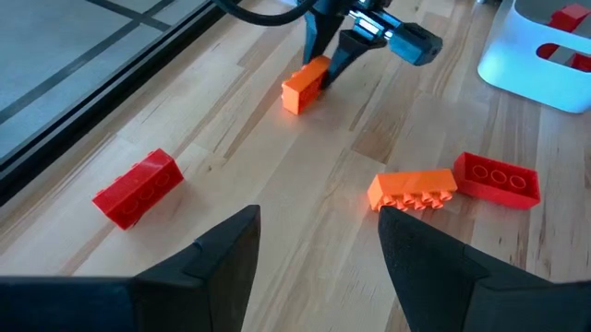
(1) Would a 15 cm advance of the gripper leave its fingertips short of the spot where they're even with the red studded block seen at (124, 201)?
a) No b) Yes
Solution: a) No
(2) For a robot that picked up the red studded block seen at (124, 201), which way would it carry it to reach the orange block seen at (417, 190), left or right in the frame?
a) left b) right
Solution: b) right
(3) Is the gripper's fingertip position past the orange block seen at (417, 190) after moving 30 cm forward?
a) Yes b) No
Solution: a) Yes
